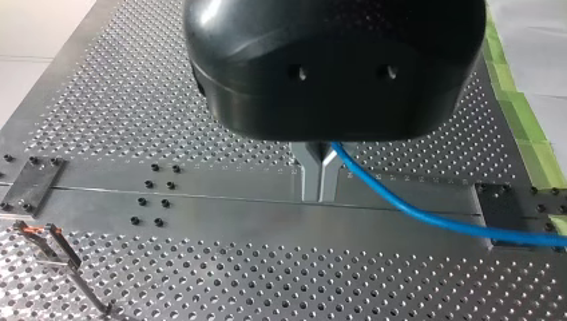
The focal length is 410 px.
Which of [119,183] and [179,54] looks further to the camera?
[179,54]

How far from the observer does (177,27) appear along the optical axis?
0.81 meters

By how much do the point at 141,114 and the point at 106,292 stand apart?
11.74 inches

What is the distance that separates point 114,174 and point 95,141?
0.08 metres

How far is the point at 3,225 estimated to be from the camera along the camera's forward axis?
0.51 meters

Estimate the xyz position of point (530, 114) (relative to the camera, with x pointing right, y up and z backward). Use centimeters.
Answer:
(39.5, 9.6, -66.5)

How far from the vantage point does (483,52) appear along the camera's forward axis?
775 millimetres

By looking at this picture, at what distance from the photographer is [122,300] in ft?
1.49

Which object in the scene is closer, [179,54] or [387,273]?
[387,273]

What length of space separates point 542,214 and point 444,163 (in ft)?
0.45

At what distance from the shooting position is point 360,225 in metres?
0.52

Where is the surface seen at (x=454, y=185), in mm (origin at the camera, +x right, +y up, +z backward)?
(231, -17, -567)

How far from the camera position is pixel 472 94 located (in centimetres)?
69.6

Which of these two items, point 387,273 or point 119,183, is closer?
point 387,273

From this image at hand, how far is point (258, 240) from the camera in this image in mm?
505

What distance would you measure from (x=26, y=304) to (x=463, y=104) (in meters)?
0.68

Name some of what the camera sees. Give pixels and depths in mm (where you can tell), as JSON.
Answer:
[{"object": "perforated metal counter", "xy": [201, 281], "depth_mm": 472}, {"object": "blue cable", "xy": [415, 213]}, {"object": "forked clip", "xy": [47, 241]}]

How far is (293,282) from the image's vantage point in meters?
0.47
